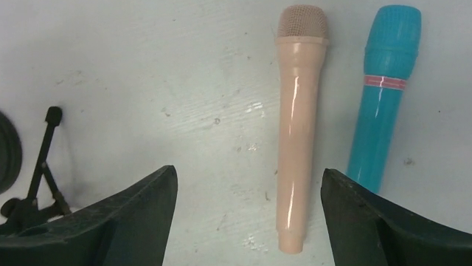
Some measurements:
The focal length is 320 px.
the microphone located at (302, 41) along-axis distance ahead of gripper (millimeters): 155
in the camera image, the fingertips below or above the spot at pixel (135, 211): above
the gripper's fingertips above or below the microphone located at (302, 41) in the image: below
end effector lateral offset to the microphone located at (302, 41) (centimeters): right 4.4
